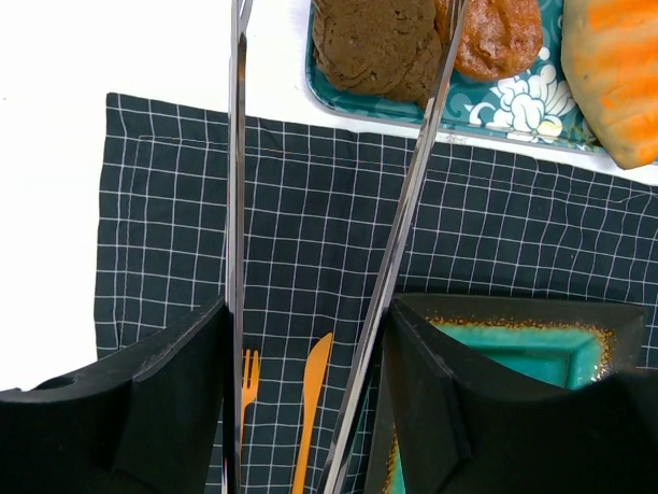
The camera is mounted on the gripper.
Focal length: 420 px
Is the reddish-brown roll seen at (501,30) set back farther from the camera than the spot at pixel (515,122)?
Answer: No.
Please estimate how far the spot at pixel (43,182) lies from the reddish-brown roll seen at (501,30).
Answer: 10.9 inches.
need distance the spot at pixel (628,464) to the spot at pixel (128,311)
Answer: 11.1 inches.
